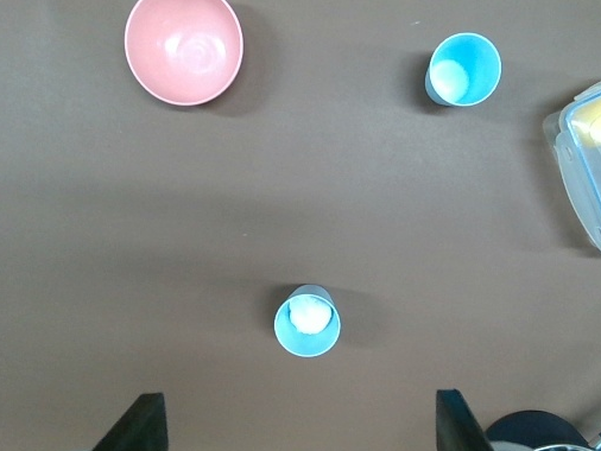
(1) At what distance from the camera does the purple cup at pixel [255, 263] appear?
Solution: No purple cup in view.
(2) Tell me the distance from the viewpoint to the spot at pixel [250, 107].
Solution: About 57.7 cm.
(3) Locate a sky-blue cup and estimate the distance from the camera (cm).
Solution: [463, 68], 54.1 cm
